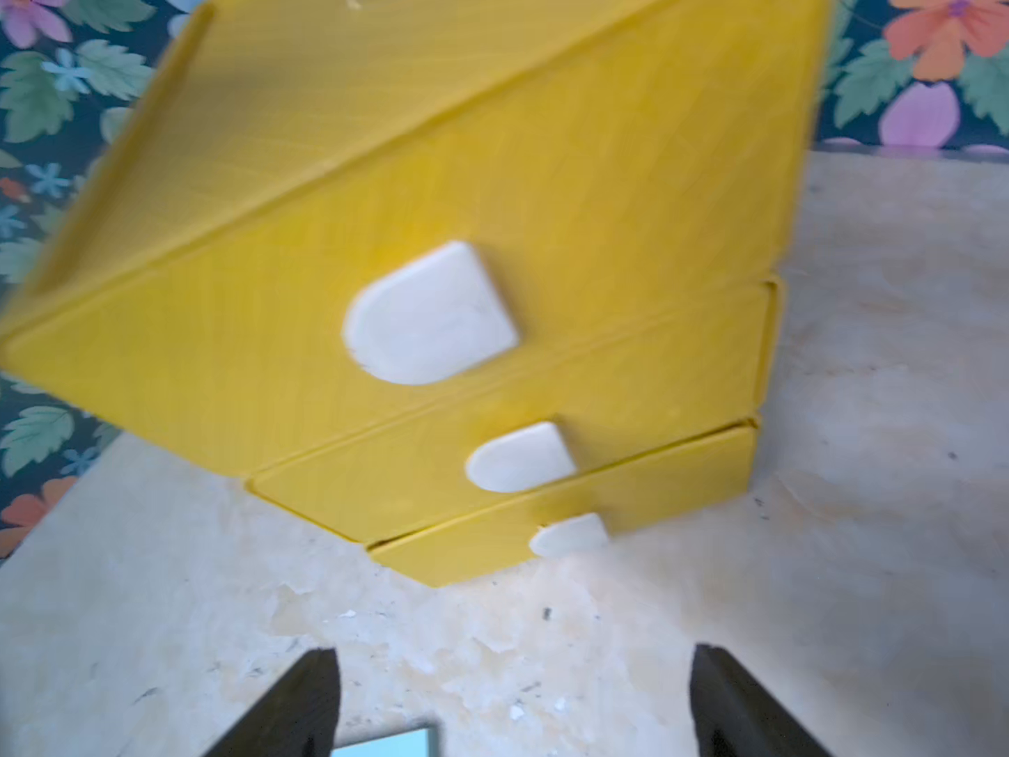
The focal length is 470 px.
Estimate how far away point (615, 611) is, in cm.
24.1
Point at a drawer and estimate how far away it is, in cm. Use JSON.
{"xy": [691, 474], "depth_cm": 21.2}
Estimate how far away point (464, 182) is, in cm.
9.3
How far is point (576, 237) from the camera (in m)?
0.11
